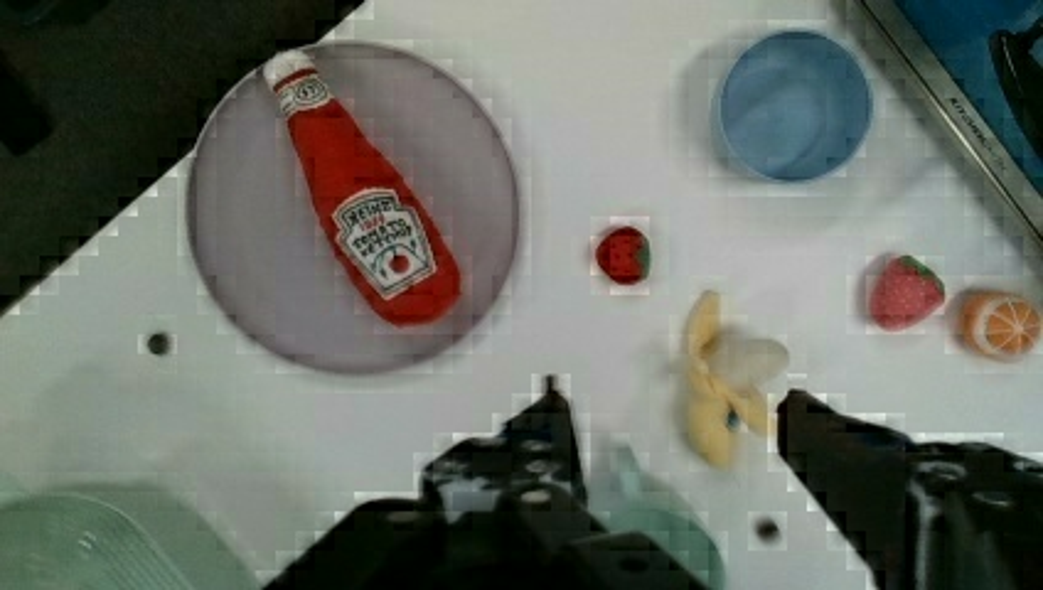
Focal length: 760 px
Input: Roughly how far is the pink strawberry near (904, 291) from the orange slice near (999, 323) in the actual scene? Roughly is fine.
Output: 8 cm
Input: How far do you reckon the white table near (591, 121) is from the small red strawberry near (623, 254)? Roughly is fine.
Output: 11 cm
